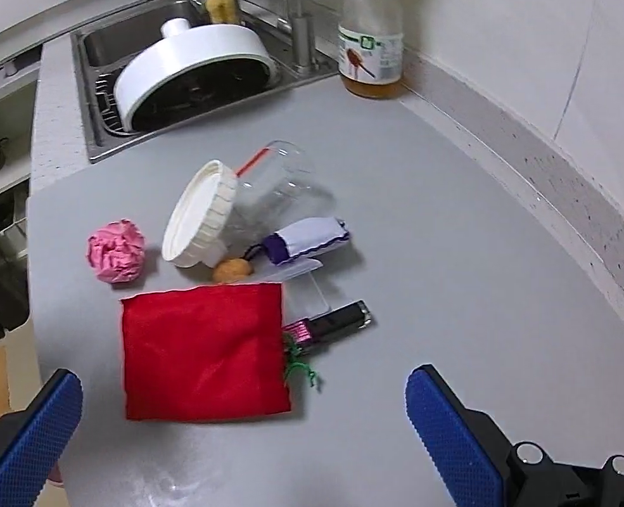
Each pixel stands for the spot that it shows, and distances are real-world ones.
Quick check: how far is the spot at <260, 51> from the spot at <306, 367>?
about 389 mm
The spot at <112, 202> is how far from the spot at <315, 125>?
about 259 mm
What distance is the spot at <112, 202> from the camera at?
about 391 mm
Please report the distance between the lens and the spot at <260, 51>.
about 451 mm
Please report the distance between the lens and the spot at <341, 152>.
about 433 mm
